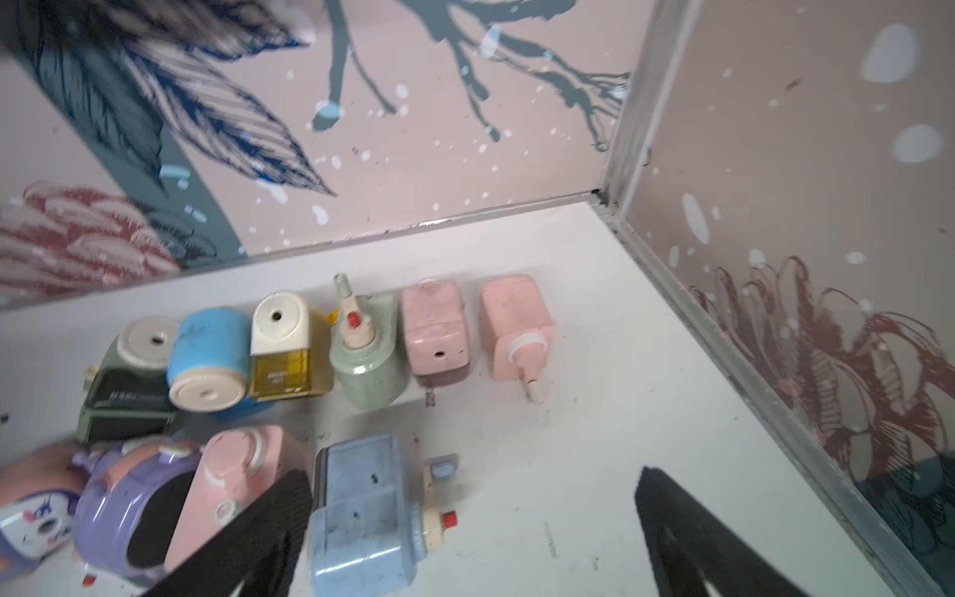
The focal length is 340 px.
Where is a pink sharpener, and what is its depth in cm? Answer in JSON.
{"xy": [519, 328], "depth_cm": 27.9}
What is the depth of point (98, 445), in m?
0.27
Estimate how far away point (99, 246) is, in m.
0.42
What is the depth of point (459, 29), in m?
0.37
